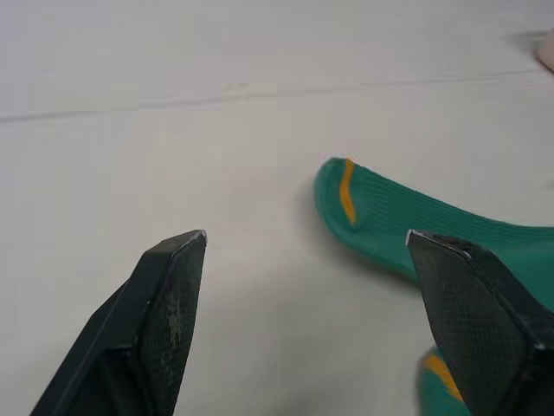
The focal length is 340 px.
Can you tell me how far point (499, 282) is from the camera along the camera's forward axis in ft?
0.217

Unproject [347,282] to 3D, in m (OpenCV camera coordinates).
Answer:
(0.033, 0.036, 0.162)

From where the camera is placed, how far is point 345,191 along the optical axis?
7.59 inches

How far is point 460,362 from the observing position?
2.92 inches

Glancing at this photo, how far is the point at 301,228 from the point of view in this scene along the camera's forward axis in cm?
18.3

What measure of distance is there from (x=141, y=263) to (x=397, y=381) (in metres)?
0.105

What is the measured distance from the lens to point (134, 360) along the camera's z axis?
0.057 m

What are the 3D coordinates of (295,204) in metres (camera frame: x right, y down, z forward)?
(0.010, -0.001, 0.193)

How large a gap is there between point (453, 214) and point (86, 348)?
19.4cm

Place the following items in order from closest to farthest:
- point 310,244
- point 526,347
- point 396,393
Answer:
point 526,347 < point 396,393 < point 310,244

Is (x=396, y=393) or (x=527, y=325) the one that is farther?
(x=396, y=393)

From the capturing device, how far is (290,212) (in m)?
0.189

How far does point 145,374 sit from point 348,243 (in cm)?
12.7

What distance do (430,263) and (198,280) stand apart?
62mm

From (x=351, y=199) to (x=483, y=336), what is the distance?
0.127 metres

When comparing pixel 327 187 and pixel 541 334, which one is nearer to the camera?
pixel 541 334

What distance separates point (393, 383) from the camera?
12.6 centimetres

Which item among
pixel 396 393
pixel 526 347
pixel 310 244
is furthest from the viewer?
pixel 310 244

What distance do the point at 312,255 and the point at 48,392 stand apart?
0.130 metres

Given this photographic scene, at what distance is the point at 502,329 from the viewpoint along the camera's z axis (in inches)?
2.42

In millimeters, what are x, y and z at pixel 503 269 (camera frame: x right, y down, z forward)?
(46, 13, 69)

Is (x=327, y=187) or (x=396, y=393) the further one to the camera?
(x=327, y=187)

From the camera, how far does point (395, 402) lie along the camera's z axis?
4.82 inches
